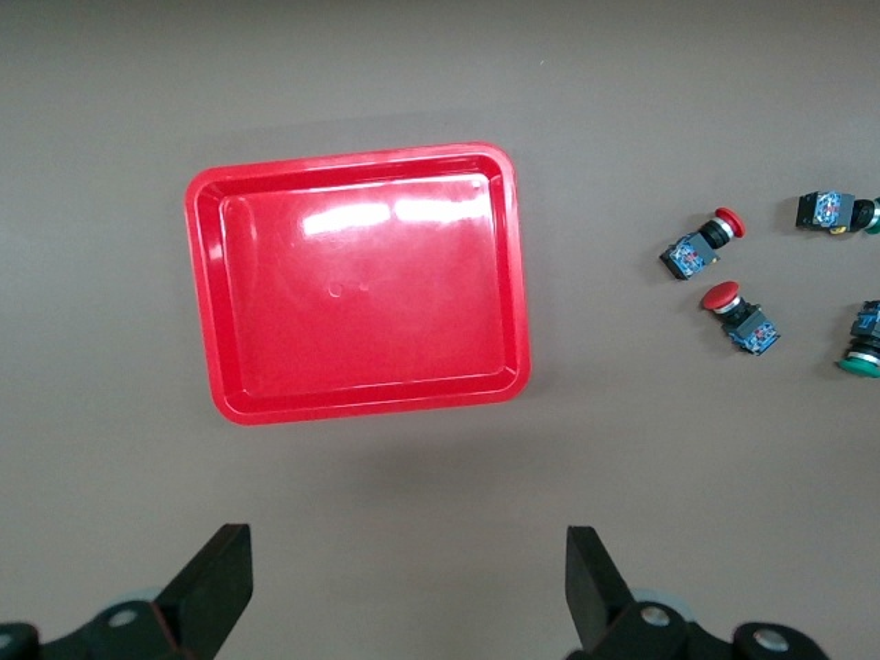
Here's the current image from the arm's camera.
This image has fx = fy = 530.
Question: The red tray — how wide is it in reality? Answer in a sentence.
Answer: In reality, the red tray is 33.0 cm wide.

